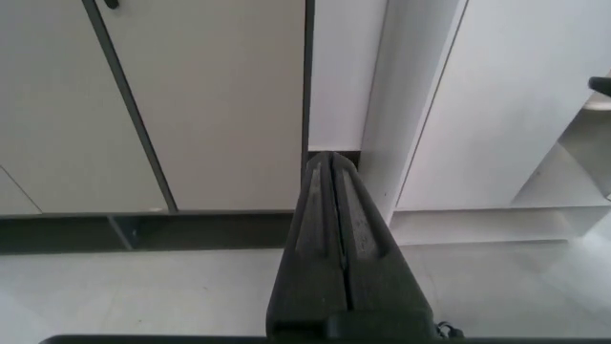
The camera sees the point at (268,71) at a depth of 405 millimeters.
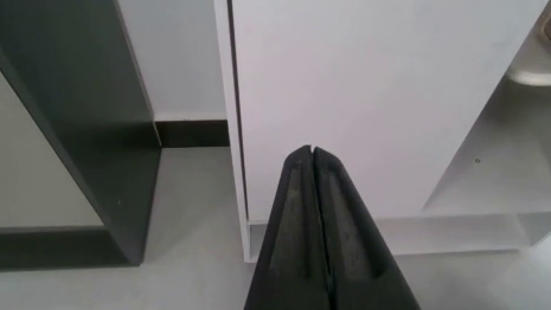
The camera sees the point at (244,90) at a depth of 342 millimeters.
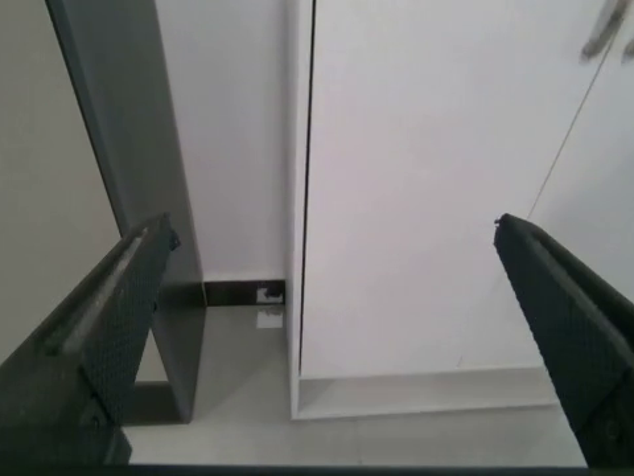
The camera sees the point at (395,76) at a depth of 345 millimeters.
